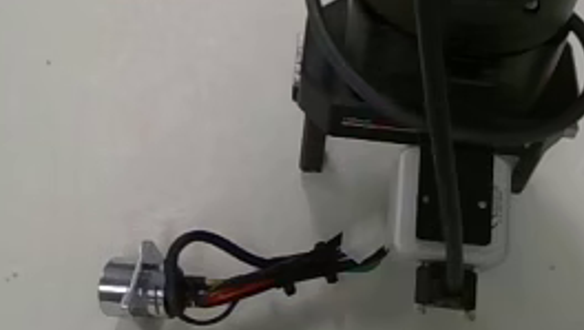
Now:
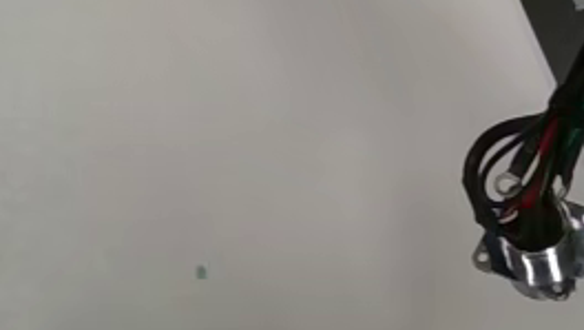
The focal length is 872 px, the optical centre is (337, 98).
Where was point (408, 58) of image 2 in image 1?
out of view
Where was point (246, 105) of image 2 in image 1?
out of view
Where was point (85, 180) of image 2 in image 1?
[271, 75]
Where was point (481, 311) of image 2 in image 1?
out of view
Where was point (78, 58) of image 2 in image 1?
out of view
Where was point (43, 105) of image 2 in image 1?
out of view
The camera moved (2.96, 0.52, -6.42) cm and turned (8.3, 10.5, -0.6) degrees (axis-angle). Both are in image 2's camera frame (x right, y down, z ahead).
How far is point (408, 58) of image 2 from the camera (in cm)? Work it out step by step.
Match in image 1: out of view, so can't triangulate
Depth by eye ≈ 66.3 cm
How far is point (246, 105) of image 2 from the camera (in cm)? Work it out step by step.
Match in image 1: out of view, so can't triangulate
Depth by eye ≈ 59.1 cm
